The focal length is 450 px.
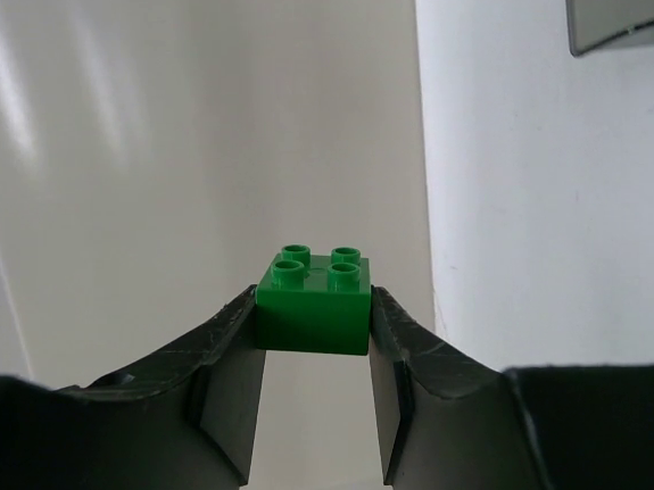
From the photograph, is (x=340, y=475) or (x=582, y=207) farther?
(x=340, y=475)

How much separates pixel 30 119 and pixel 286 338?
1.664 ft

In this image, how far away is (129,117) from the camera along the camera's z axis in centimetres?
50.5

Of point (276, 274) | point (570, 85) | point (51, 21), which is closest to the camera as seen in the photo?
point (276, 274)

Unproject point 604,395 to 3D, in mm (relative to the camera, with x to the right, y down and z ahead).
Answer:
(20, 11, 32)

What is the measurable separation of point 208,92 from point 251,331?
46.0 centimetres

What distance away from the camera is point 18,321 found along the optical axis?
1.751ft

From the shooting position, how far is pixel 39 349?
0.543 m

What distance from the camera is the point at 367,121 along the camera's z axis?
0.562 metres

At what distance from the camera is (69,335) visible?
1.786ft

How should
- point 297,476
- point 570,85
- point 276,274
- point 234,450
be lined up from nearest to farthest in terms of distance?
point 234,450 → point 276,274 → point 570,85 → point 297,476

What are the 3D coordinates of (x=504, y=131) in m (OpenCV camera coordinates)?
(0.163, -0.104, 0.405)

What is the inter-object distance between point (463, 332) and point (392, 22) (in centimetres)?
39.3

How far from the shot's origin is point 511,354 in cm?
44.4

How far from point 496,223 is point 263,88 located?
0.308 meters

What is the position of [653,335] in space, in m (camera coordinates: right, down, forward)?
(0.209, 0.058, 0.279)

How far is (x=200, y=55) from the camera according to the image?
0.507 meters

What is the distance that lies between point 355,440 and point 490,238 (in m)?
0.376

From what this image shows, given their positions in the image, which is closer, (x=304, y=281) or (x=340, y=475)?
(x=304, y=281)

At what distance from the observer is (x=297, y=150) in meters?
0.551

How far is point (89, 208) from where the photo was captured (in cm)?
51.7

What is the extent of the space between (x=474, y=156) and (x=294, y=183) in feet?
0.717
